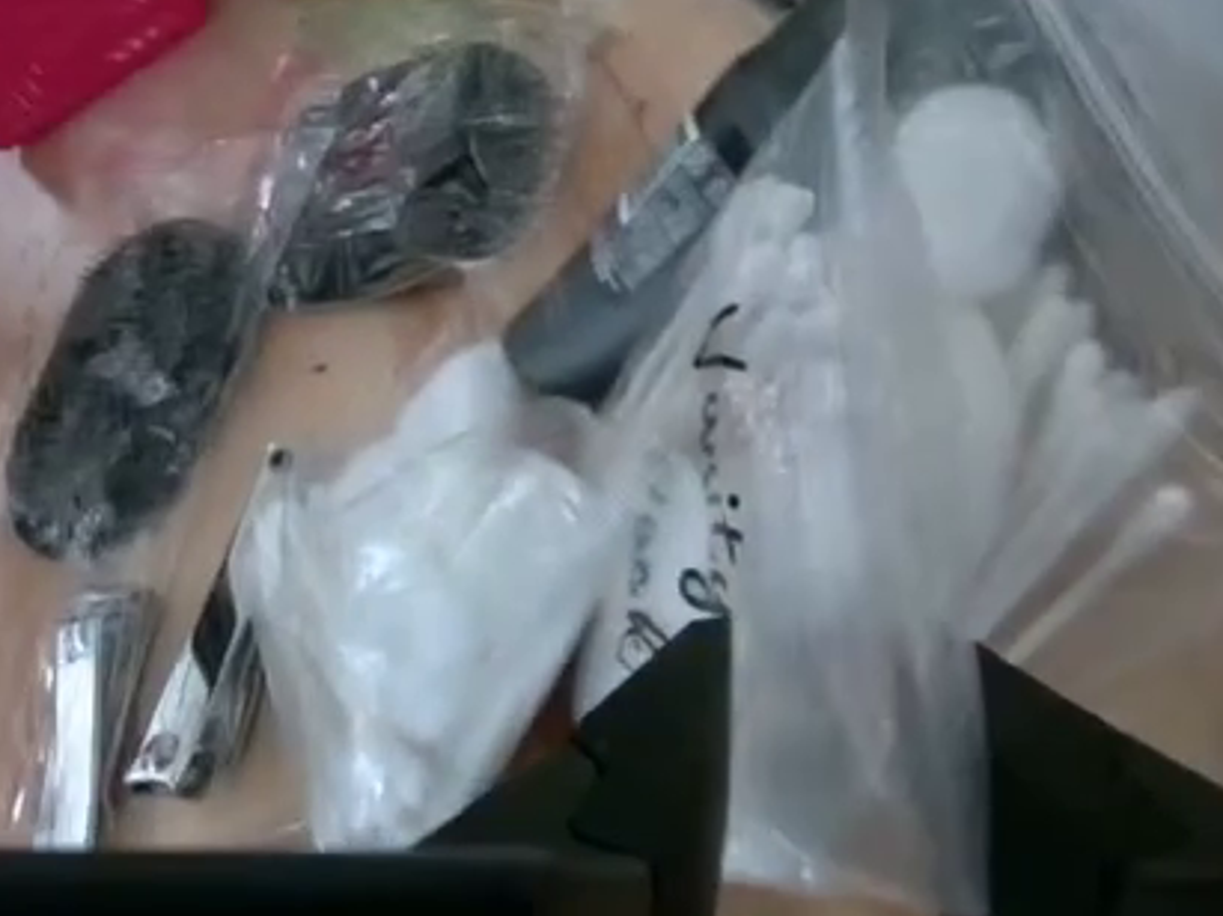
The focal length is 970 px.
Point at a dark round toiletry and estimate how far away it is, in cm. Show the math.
Position in the image: (159, 325)
Endpoints: (55, 556), (206, 223)
Size in the image = √((206 − 55)² + (556 − 223)²) = 366 px
Actual size ≈ 9.6 cm
Distance from the camera = focal length × actual size ÷ size in the image = 970 × 9.6 ÷ 366 = 25.4 cm
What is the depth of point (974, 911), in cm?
8.1
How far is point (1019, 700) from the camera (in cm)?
8.2
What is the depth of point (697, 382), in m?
0.12
